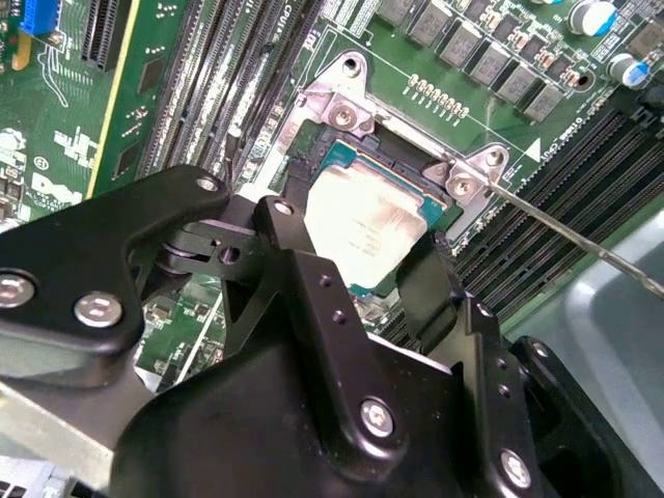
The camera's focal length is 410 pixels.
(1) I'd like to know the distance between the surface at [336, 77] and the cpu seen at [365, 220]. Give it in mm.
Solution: 47 millimeters
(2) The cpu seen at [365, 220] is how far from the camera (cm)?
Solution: 14.3 centimeters
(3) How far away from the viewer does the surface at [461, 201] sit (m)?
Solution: 0.141 meters
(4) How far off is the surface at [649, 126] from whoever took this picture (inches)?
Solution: 4.6 inches
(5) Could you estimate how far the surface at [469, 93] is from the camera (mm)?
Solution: 126 millimeters
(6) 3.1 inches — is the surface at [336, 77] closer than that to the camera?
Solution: Nope
